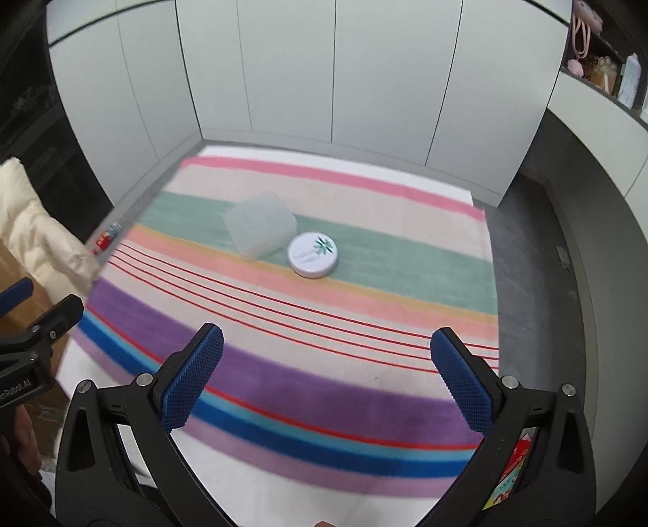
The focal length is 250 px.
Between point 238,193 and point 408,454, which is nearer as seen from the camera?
point 408,454

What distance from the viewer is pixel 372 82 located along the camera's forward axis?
0.83m

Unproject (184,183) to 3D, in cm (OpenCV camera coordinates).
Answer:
(-25.6, -13.3, 39.0)

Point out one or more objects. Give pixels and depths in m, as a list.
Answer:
- round flat white tin (312, 254): 0.284 m

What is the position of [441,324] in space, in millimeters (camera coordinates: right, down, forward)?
(131, 77, 250)

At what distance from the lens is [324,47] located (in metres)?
0.76

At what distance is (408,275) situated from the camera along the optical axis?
0.29 meters

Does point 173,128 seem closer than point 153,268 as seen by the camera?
No

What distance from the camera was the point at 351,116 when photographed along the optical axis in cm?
99.7

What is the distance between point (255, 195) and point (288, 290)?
17.2cm

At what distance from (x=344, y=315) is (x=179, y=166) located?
1.42 meters

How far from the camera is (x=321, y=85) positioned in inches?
36.15

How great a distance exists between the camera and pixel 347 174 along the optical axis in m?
0.40

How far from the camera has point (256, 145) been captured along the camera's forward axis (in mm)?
1295

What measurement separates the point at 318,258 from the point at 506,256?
0.99 metres

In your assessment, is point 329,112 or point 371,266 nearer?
point 371,266

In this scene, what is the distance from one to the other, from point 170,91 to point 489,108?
1.57m

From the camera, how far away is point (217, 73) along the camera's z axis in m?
0.98
